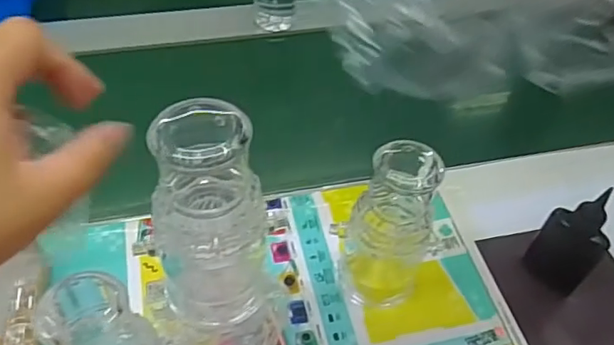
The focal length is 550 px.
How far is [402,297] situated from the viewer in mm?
537

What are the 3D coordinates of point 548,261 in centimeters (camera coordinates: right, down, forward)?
(23.8, 8.8, 54.2)

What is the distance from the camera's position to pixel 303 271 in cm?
55.2

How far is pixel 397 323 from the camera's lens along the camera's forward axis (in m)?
0.521

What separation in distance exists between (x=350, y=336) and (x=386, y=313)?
0.143 ft

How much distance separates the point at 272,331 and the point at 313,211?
0.478 ft

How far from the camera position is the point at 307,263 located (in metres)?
0.560

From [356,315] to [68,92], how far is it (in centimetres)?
36.1

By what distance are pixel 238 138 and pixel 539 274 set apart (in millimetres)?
391

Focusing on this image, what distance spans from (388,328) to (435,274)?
8.2 cm

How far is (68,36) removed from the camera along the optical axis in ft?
2.632

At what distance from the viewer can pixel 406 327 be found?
518mm

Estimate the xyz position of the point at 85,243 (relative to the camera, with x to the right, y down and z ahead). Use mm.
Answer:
(-221, 71, 549)

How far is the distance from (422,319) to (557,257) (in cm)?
14.6

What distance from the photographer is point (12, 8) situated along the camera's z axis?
766 millimetres

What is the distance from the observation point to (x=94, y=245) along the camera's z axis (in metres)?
0.555

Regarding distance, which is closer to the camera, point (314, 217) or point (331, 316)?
point (331, 316)

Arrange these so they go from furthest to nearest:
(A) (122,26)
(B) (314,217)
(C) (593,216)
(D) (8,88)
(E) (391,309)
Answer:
(A) (122,26)
(B) (314,217)
(E) (391,309)
(C) (593,216)
(D) (8,88)

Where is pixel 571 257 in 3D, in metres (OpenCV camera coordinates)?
(0.250, 0.080, 0.519)

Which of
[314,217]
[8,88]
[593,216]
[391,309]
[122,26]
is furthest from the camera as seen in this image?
[122,26]

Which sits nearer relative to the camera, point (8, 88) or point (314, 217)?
point (8, 88)

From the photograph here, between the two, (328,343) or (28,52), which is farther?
(328,343)

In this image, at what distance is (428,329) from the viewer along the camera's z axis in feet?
1.676
